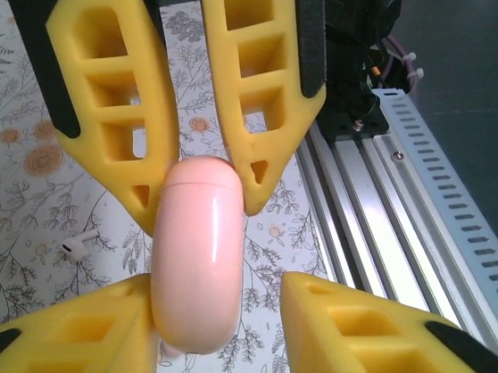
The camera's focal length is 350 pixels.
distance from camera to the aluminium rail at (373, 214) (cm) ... 31.9
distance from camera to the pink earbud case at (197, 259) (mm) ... 70
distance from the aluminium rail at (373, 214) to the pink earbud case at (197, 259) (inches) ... 11.5
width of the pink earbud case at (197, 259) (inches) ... 0.8
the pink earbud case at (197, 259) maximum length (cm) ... 4.3
